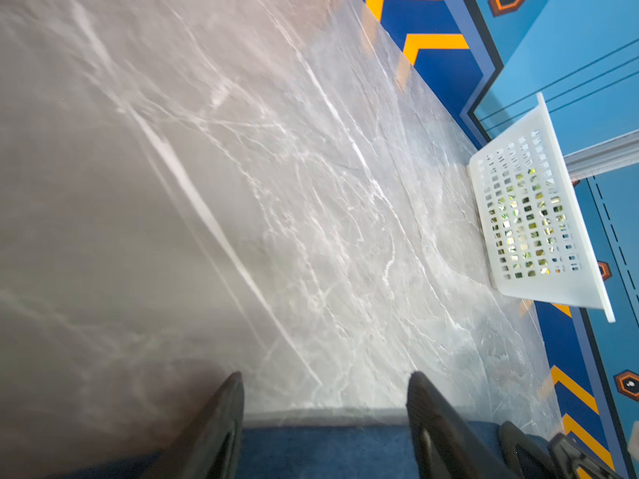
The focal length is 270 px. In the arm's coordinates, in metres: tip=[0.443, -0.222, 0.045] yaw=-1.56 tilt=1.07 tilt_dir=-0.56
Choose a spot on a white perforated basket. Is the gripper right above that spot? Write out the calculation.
White perforated basket: pixel (543, 263)
Going straight down, the gripper lands at: (275, 382)
Gap right in the image ≈ 0.322 m
Gap up in the image ≈ 0.096 m
Image right, in the arm's axes = (cos(yaw), sin(yaw)) = (cos(-1.56), sin(-1.56)) = (0.011, -1.000)
Image up, in the arm's axes = (-sin(yaw), cos(yaw)) = (1.000, 0.011)
Move = gap right × image right + gap up × image up = 0.322 × (0.011, -1.000) + 0.096 × (1.000, 0.011) = (0.100, -0.321) m
Target = tip + move = (0.443, -0.222) + (0.100, -0.321) = (0.543, -0.543) m
Distance to move = √(0.100² + (-0.321)²) = 0.336 m
Lined up (within 0.02 m)? 0.336 ≥ 0.02, so no
